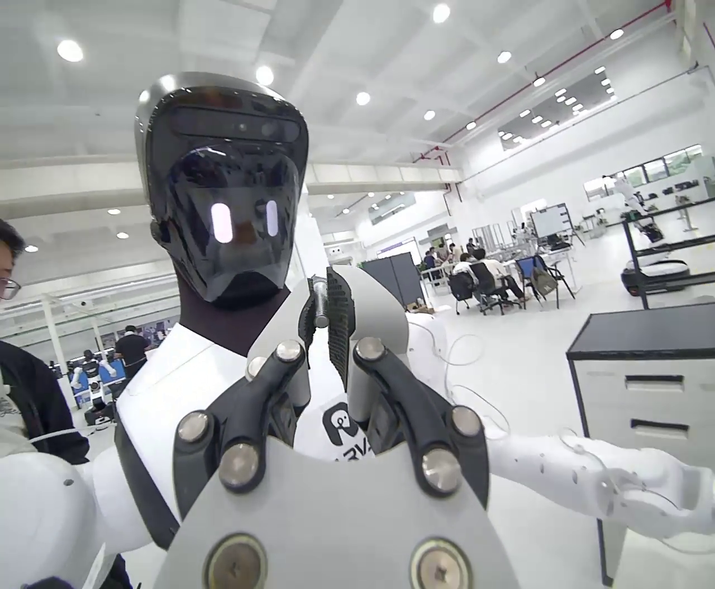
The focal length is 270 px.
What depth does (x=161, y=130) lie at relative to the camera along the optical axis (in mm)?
205

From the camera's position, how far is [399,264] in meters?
4.566

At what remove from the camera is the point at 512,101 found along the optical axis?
560.2cm

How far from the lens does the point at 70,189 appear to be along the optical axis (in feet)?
11.184

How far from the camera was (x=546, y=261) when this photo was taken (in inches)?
178.80

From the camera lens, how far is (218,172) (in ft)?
0.788

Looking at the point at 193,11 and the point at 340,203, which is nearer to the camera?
the point at 193,11

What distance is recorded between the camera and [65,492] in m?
0.180

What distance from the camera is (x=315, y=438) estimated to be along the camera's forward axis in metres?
0.224

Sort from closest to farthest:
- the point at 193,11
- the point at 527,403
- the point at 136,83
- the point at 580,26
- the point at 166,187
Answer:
the point at 166,187, the point at 527,403, the point at 193,11, the point at 136,83, the point at 580,26

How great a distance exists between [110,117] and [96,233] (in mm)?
2650

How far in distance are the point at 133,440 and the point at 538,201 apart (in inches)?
305.40

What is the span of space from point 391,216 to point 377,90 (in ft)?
10.206

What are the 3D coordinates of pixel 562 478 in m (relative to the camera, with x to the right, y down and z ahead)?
(0.330, 0.298, 0.376)

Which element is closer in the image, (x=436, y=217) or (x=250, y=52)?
(x=250, y=52)

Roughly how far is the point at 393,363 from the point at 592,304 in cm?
476.1

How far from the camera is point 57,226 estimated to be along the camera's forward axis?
4.200 metres

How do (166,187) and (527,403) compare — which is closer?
(166,187)

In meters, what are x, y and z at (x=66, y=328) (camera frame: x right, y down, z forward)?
(-5.107, 0.824, 4.670)

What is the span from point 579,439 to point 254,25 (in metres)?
4.303

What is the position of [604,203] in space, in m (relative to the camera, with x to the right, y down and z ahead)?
(5.212, -1.602, 5.025)

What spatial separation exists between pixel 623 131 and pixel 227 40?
6904 mm

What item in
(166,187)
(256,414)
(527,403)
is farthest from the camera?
(527,403)
